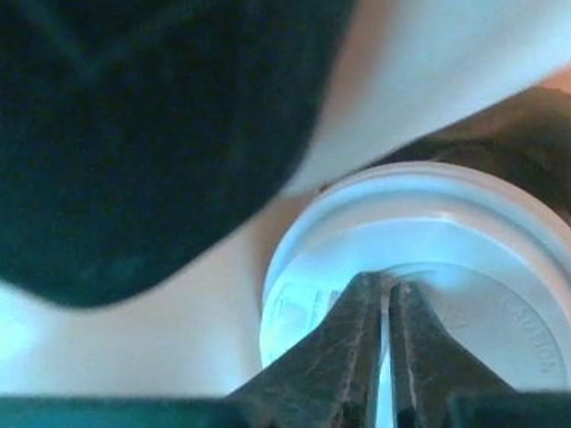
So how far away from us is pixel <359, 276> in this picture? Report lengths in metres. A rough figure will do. About 0.15 metres
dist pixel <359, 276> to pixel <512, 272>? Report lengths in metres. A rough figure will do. About 0.03 metres
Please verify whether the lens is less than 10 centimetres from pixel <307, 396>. Yes
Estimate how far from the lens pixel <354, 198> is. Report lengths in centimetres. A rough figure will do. About 15 centimetres
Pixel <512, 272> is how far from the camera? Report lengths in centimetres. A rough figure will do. About 13 centimetres
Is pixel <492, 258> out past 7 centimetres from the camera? Yes
